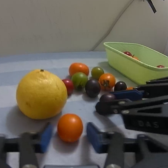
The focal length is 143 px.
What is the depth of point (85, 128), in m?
0.174
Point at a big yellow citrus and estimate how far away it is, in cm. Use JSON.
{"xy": [41, 94], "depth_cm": 15.6}
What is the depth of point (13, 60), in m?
0.348
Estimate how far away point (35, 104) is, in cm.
15.5
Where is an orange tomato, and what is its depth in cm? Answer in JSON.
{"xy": [70, 128], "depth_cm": 13.9}
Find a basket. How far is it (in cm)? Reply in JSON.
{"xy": [142, 72], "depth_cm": 25.3}
